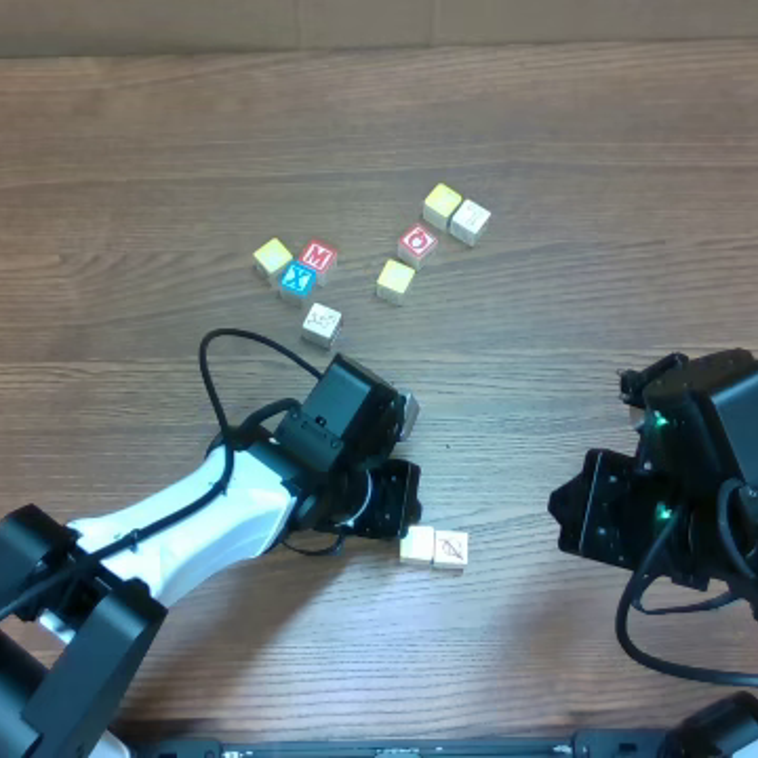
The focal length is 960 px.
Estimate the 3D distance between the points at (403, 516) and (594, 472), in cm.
23.1
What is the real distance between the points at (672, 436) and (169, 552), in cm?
26.9
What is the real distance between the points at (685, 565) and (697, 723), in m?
0.233
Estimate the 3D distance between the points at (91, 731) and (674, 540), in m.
0.328
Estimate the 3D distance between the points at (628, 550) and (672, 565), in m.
0.033
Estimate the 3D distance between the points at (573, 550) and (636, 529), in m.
0.039
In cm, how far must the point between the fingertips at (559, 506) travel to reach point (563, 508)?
1.5
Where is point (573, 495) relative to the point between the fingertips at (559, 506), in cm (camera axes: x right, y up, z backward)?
0.3, 1.1, 2.8
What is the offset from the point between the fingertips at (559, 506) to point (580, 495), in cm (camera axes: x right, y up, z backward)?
0.7, 1.1, 2.9
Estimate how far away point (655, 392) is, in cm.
49.5
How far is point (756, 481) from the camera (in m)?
0.466
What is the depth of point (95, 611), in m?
0.446
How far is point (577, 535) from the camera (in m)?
0.574
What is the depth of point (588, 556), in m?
0.571
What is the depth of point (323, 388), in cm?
70.1
